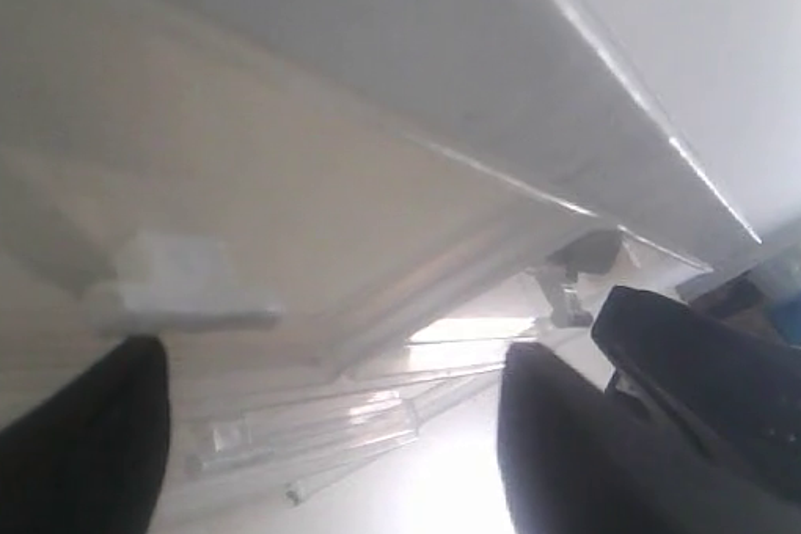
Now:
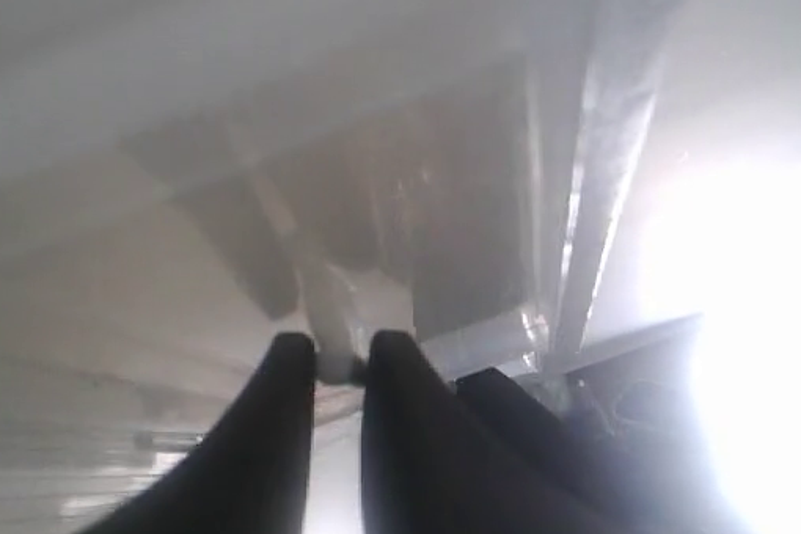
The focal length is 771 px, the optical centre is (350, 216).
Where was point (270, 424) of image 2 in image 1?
on the gripper
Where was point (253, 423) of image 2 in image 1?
on the gripper
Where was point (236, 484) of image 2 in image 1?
on the gripper
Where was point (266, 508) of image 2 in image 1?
on the gripper
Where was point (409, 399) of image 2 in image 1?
on the gripper
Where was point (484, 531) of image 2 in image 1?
on the gripper
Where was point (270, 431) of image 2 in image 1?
on the gripper
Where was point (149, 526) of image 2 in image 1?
on the gripper
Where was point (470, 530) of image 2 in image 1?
on the gripper
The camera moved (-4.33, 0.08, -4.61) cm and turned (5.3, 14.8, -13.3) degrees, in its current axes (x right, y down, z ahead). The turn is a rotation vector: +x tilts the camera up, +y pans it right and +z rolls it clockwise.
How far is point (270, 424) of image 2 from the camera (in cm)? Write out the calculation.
Match in image 1: it moves with the camera, so can't triangulate
Depth by eye ≈ 9.1 cm
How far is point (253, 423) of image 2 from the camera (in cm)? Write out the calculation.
Match in image 1: it moves with the camera, so can't triangulate
Depth by eye ≈ 9.0 cm
